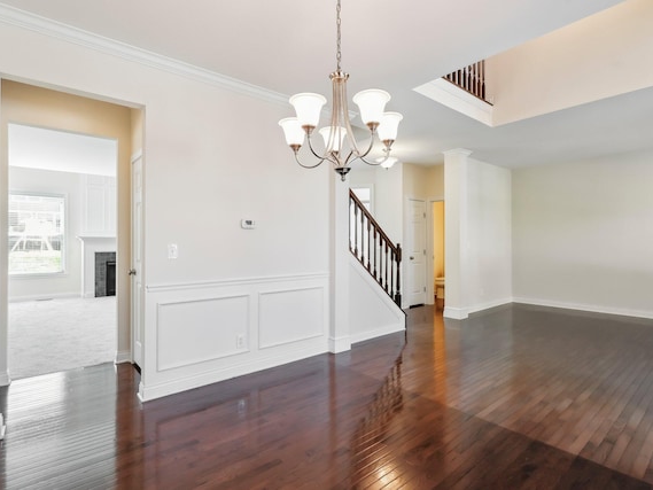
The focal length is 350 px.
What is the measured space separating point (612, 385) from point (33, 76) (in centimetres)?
524

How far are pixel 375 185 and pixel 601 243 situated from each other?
4.21 metres

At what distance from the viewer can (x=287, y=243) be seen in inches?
151

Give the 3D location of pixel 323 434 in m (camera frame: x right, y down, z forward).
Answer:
(-0.02, 1.27, 2.39)

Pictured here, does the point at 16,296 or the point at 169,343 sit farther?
the point at 16,296

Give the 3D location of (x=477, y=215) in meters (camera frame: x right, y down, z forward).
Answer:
(2.83, -0.56, 6.50)

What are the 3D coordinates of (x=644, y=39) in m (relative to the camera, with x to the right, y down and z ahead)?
(3.07, -1.98, 3.29)

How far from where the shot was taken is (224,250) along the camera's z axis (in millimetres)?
3385

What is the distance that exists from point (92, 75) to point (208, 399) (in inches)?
106

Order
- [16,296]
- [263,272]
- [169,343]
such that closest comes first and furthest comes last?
[169,343] < [263,272] < [16,296]

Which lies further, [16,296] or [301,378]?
[16,296]

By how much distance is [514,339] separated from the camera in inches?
180

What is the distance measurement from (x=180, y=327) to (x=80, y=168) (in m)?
6.38

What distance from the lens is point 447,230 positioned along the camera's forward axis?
5.97 metres

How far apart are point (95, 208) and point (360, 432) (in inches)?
361

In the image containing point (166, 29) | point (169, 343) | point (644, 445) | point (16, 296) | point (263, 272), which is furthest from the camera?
point (16, 296)

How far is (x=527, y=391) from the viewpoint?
9.74 ft

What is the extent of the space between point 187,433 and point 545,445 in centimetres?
234

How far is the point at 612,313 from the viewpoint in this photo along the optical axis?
596cm

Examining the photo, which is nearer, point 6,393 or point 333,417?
point 333,417

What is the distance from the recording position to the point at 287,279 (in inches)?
151

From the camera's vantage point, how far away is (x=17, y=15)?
244 centimetres

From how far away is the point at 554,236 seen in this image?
6.67m
